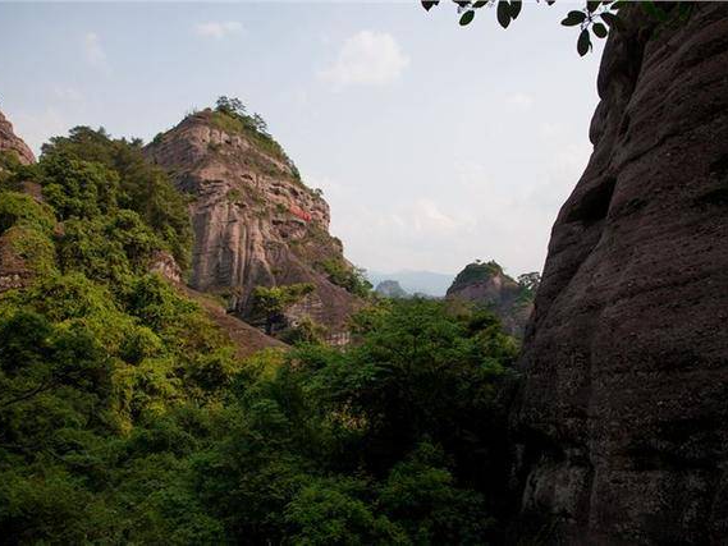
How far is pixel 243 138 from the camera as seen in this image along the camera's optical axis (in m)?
63.6

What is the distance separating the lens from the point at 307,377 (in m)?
12.2

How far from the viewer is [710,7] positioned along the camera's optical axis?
8206 millimetres

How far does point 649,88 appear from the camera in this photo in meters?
8.94

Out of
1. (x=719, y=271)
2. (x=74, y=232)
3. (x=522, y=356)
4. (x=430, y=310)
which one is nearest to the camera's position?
(x=719, y=271)

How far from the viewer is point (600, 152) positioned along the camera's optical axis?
36.8ft

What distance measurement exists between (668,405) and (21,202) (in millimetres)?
26781

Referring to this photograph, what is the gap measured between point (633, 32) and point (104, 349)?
19.8 m

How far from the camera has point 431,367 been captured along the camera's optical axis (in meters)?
11.2

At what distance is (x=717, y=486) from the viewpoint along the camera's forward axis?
5.37 m

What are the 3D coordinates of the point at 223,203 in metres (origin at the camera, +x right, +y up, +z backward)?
(-14.21, 6.96, -52.68)

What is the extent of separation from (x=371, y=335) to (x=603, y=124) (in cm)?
741

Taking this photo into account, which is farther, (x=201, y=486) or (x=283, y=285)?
(x=283, y=285)

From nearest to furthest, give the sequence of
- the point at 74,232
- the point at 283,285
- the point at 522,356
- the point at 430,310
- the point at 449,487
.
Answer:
the point at 449,487 → the point at 522,356 → the point at 430,310 → the point at 74,232 → the point at 283,285

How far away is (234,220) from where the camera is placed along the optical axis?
172ft

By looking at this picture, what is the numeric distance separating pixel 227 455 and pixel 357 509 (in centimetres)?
334

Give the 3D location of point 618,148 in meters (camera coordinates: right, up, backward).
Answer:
(4.64, 2.27, -9.71)

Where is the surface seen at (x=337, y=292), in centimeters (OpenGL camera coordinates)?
(-263, -186, -5092)

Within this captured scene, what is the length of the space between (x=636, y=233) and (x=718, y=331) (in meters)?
2.23

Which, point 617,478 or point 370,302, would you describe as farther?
point 370,302

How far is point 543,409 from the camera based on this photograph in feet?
28.2

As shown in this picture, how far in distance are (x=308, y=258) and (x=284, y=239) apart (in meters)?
3.57
